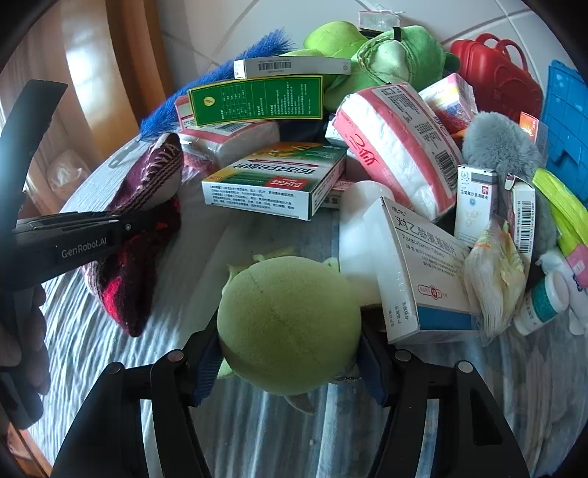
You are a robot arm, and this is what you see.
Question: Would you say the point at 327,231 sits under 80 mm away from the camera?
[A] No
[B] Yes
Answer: [A]

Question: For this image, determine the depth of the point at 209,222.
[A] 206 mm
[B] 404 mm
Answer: [A]

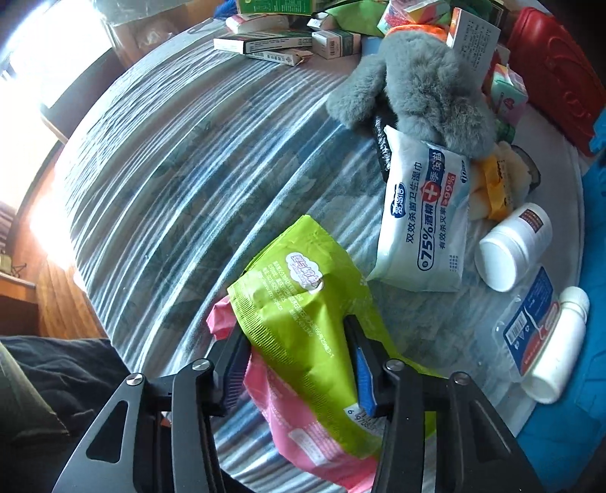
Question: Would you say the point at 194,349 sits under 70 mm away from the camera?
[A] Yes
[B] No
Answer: [B]

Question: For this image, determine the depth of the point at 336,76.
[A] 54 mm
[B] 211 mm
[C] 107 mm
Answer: [B]

